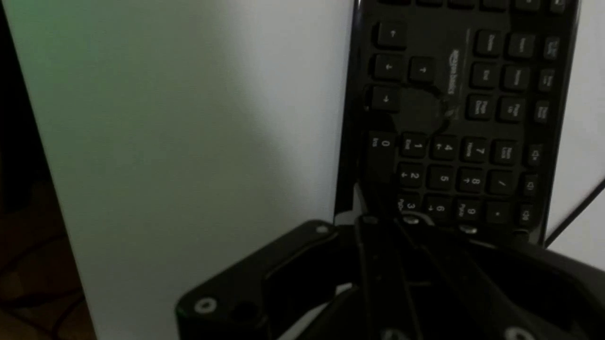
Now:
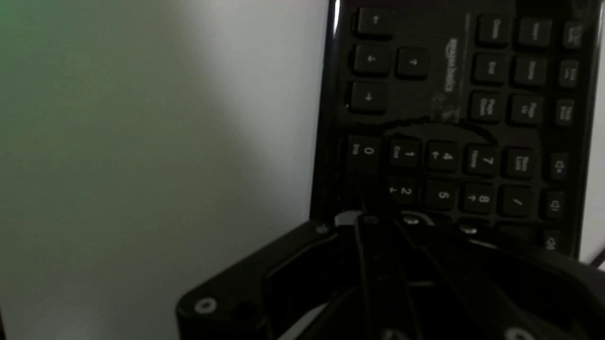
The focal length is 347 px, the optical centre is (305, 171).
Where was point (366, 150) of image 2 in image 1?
[383, 143]
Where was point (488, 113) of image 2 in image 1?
[482, 112]
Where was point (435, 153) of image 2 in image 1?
[438, 145]
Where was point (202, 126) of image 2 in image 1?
[245, 122]
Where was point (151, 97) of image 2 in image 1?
[201, 97]
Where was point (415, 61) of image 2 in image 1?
[424, 69]
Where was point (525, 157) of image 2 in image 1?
[509, 148]
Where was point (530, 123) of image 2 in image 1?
[514, 120]
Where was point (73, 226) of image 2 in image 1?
[139, 207]
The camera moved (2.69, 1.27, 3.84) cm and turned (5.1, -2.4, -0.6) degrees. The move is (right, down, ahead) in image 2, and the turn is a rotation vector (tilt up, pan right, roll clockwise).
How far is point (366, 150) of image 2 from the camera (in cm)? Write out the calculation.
Match in image 1: (383, 143)
Lens distortion: small
Corrected for the turn = (383, 143) rotated by (-5.1, 2.4, 0.6) degrees = (398, 175)
Shift in x = 398 − 366 = 32 px
Pixels from centre = 398 − 305 = 93 px
Depth = (focal length × move right − pixels from centre × move ahead) / shift = (347 × 2.69 − 93 × 3.84) / 32 = (933.43 − 357.12) / 32 = 576.31 / 32 = 18.0 cm
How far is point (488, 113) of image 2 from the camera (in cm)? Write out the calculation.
Match in image 1: (482, 112)
Lens distortion: small
Corrected for the turn = (482, 112) rotated by (-5.1, 2.4, 0.6) degrees = (499, 144)
Shift in y = 144 − 113 = 31 px
Pixels from centre = 144 − 171 = -27 px
Depth = (focal length × move down − pixels from centre × move ahead) / shift = (347 × 1.27 − (-27) × 3.84) / 31 = (440.69 − (-103.68)) / 31 = 544.37 / 31 = 17.6 cm
